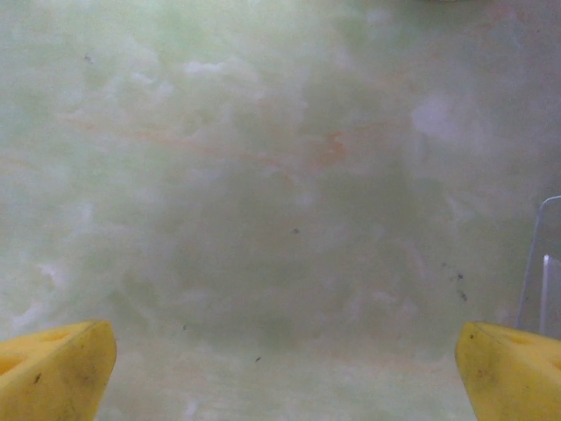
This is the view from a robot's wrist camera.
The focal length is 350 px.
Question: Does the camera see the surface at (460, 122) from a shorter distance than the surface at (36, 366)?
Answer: no

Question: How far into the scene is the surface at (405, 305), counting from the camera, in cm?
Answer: about 12.6 cm

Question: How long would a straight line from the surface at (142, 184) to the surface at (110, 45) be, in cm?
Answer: about 5.7 cm

